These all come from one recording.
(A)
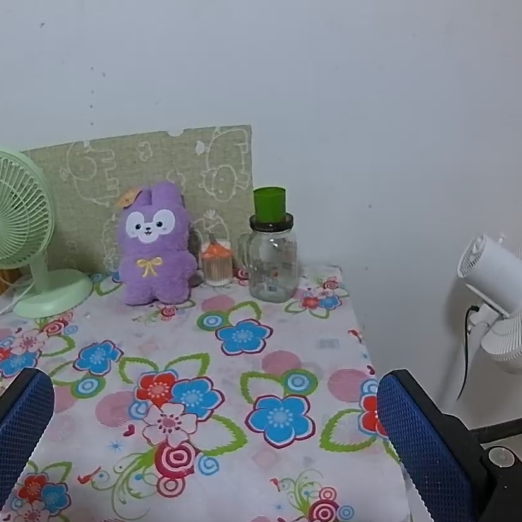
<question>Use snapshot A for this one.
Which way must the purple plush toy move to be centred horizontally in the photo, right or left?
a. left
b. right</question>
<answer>b</answer>
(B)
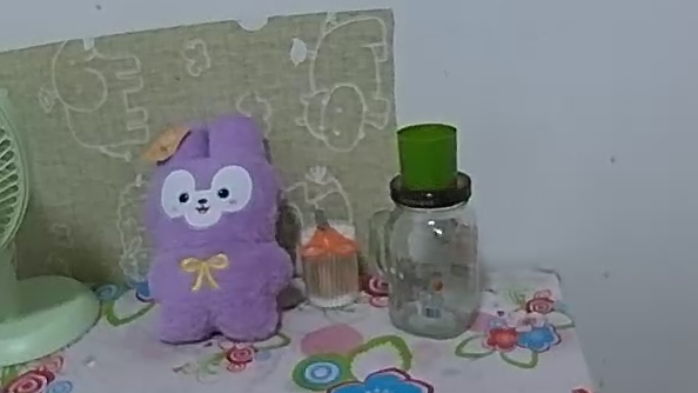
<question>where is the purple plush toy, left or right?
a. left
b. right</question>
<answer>a</answer>
